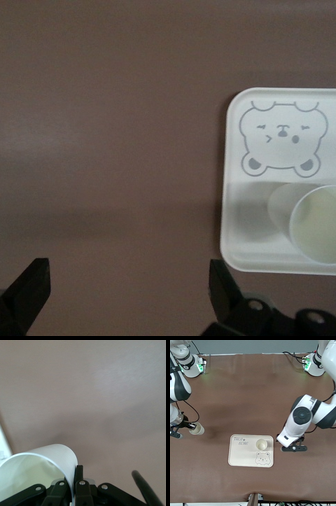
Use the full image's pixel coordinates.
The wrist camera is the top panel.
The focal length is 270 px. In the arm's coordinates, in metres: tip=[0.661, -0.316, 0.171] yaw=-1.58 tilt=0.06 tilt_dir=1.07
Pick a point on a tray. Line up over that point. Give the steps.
Tray: at (235, 231)
Spot straight below the gripper: (146, 211)
Gap right in the picture ≈ 0.111 m
Gap up in the picture ≈ -0.026 m
Picture right, in the arm's axes = (cos(yaw), sin(yaw)) = (cos(-1.58), sin(-1.58)) = (-0.009, -1.000)
Picture up, in the arm's axes = (-sin(yaw), cos(yaw)) = (1.000, -0.009)
Move = gap right × picture right + gap up × picture up = 0.111 × (-0.009, -1.000) + (-0.026) × (1.000, -0.009) = (-0.027, -0.111) m
New position = tip + move = (0.661, -0.316) + (-0.027, -0.111) = (0.634, -0.427) m
Length of the move = √((-0.027)² + (-0.111)²) = 0.114 m
Lined up before moving (within 0.02 m)? 0.114 ≥ 0.02, so no
